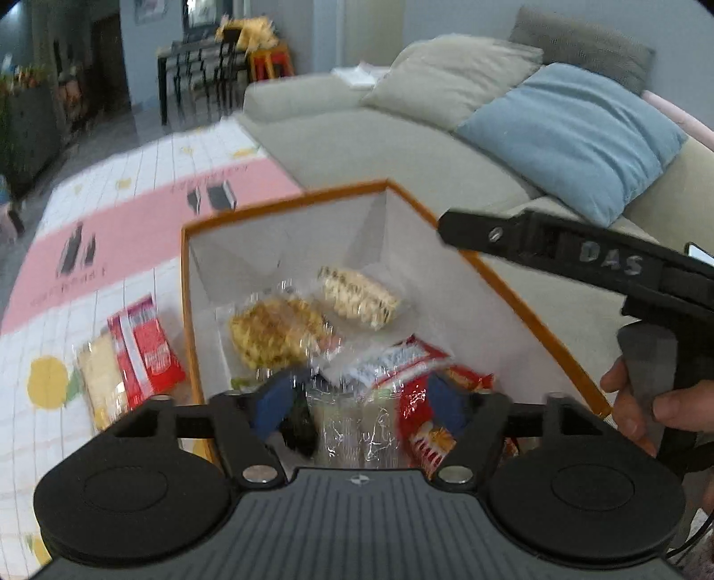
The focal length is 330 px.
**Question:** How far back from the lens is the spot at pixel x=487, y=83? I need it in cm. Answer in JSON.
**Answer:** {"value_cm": 65.9}

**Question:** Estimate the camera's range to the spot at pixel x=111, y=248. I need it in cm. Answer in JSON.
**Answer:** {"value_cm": 39.9}

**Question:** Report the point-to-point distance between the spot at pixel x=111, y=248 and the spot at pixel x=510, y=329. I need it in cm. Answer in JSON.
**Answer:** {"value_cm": 52.2}

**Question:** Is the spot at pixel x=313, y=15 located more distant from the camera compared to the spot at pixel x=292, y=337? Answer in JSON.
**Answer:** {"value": true}

